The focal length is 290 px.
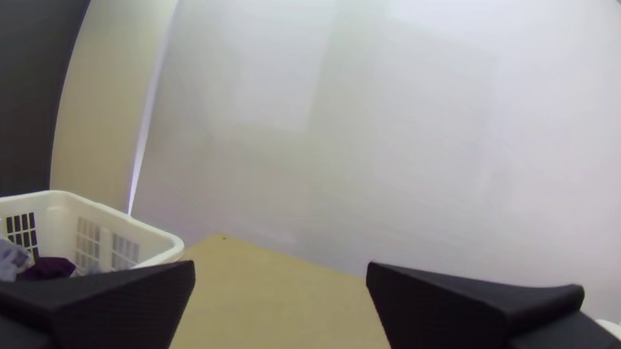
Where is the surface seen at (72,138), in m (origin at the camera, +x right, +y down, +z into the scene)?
(-0.890, -0.157, 0.830)

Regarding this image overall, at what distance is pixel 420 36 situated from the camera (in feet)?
2.026

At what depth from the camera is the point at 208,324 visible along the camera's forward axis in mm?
343

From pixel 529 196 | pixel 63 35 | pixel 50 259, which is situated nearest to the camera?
pixel 50 259

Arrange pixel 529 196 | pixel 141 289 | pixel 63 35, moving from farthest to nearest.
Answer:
pixel 63 35, pixel 529 196, pixel 141 289

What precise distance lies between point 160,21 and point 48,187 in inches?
34.48

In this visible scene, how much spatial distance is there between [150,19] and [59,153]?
65.7 centimetres

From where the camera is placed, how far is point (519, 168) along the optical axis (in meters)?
0.589

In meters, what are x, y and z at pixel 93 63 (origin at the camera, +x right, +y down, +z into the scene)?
(-0.770, -0.425, 0.792)

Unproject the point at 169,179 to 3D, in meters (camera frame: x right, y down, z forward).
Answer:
(-0.389, 0.009, 0.746)

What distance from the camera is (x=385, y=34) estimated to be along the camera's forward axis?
63.2cm

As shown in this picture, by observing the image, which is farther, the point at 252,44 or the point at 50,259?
the point at 252,44

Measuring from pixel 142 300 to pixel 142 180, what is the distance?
0.835 meters

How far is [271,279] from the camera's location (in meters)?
0.518

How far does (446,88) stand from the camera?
2.019 ft

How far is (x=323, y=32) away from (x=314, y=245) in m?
0.517

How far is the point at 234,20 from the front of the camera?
0.690 m

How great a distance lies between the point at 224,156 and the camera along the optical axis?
28.05 inches

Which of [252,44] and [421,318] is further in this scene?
[252,44]

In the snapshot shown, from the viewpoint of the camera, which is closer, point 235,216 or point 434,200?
point 434,200

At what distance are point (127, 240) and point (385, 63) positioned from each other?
0.667m

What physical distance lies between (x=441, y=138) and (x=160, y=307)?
2.182 feet

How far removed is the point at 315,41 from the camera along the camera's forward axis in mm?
661
